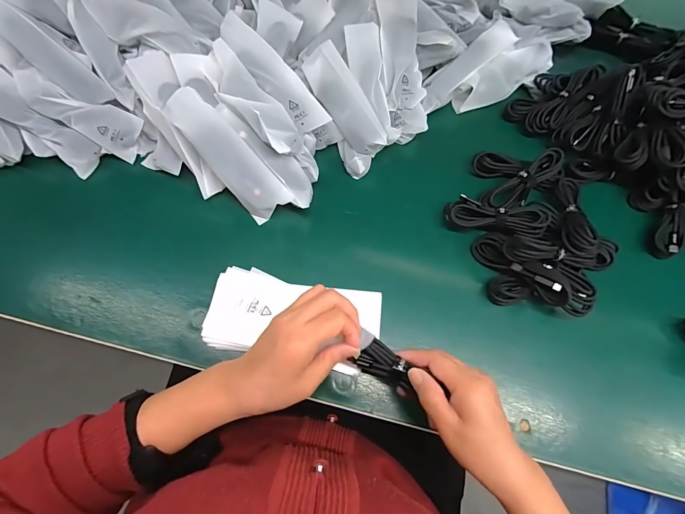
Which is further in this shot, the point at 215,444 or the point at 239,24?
the point at 239,24

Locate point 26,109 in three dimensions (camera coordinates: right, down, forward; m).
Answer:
(-0.353, -0.165, 0.380)

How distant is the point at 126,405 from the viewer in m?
0.291

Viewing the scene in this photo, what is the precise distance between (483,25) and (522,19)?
63mm

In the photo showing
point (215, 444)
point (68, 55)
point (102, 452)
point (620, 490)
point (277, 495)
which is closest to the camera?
point (277, 495)

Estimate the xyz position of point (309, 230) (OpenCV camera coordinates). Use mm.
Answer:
(-41, -34, 427)

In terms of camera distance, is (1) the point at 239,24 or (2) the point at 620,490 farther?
(2) the point at 620,490

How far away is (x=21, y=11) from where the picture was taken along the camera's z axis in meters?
0.359

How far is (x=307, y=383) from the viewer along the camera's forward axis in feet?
0.938

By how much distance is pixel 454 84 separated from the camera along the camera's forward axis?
45.1 cm

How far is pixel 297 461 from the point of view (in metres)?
0.245

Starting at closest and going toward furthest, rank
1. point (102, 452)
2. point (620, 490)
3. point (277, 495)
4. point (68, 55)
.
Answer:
1. point (277, 495)
2. point (102, 452)
3. point (68, 55)
4. point (620, 490)

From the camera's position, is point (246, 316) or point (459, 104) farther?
point (459, 104)

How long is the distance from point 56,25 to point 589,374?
714 millimetres

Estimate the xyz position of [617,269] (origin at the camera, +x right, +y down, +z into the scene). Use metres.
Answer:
(0.349, 0.016, 0.432)

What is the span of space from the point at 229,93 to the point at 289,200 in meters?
0.135

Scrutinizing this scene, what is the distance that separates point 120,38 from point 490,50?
0.449 metres

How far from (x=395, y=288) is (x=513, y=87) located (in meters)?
0.331

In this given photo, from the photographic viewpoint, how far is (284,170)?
39.2 centimetres

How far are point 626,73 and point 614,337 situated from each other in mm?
315

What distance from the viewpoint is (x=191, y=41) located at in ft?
1.228

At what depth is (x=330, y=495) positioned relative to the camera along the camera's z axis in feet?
0.705

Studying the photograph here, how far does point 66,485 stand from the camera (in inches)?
9.77
